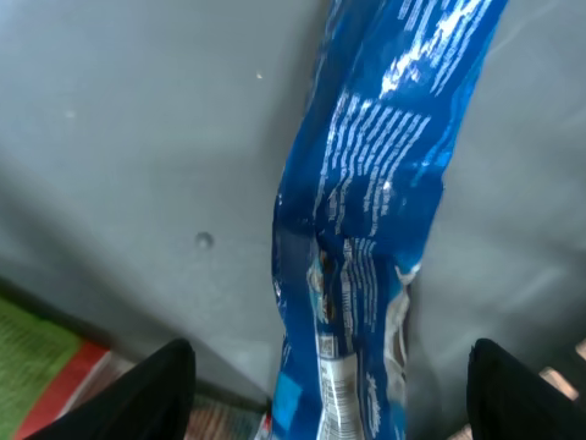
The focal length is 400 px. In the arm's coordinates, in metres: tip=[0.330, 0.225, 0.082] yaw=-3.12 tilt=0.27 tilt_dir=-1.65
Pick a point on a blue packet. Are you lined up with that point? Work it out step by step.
Blue packet: at (404, 47)
Where the gripper would land: (320, 281)
Offset right in the image ≈ 0.020 m
Offset up in the image ≈ 0.076 m
Image right, in the arm's axes = (cos(yaw), sin(yaw)) = (cos(-3.12), sin(-3.12)) = (-1.000, -0.022)
Image up, in the arm's axes = (-sin(yaw), cos(yaw)) = (0.022, -1.000)
Move = offset right * image right + offset up * image up = 0.020 * (-1.000, -0.022) + 0.076 * (0.022, -1.000) = (-0.018, -0.076) m
Target = tip + move = (0.330, 0.225) + (-0.018, -0.076) = (0.312, 0.149) m
Length of the move = sqrt((-0.018)^2 + (-0.076)^2) = 0.078 m
Lined up (within 0.02 m)? 0.078 >= 0.02, so no
